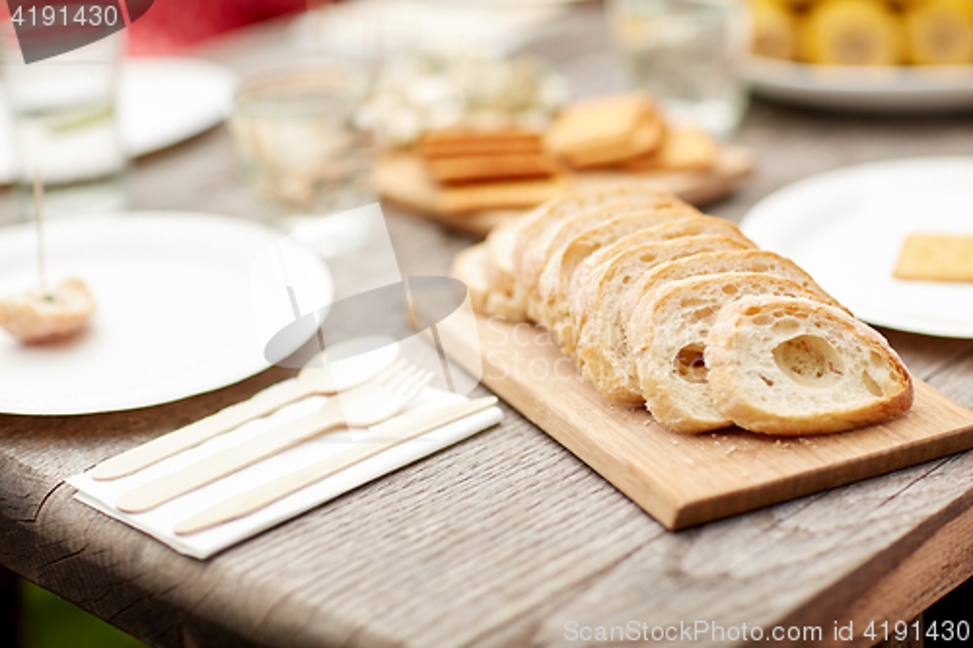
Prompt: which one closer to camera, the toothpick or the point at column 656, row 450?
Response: point at column 656, row 450

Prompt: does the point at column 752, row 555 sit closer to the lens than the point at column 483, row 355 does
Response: Yep

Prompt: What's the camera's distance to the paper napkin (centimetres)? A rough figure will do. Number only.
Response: 52

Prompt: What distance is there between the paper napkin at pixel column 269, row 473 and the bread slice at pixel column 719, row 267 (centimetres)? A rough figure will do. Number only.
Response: 20

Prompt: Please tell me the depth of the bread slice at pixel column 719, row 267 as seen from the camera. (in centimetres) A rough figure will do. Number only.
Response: 56

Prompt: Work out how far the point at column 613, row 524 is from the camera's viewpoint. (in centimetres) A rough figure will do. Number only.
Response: 50

